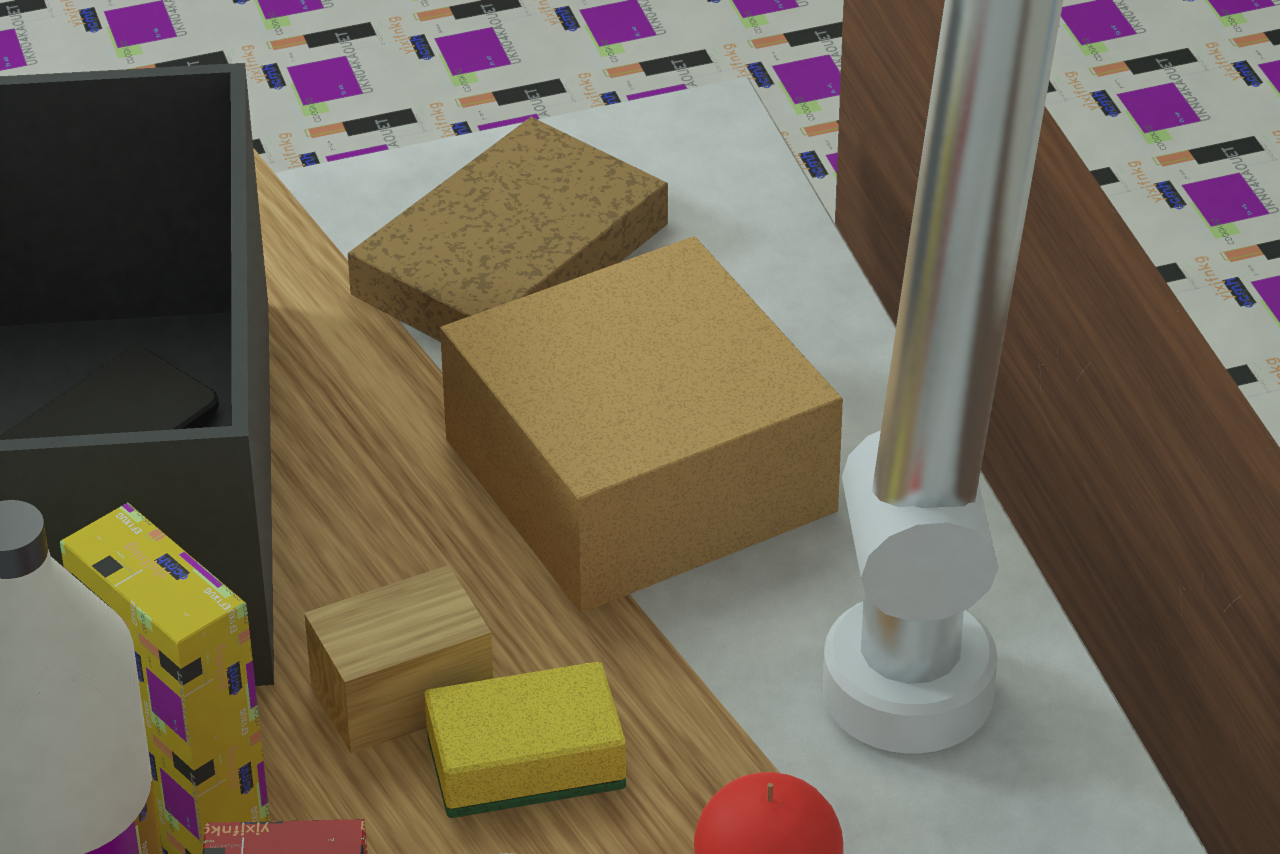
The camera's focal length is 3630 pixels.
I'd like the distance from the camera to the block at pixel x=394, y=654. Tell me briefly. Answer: Somewhere near 1.79 m.
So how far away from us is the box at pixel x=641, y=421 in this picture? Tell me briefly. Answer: The box at pixel x=641, y=421 sits about 1.87 m away.
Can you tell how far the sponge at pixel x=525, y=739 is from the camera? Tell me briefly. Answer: It's roughly 1.77 m from the lens.
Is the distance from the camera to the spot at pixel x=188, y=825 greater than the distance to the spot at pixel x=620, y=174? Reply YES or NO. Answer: NO
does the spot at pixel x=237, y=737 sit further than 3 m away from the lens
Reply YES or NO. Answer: NO
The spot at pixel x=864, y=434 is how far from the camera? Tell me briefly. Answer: Approximately 1.98 m.
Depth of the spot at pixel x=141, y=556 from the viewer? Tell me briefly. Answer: I'd say 1.66 m.
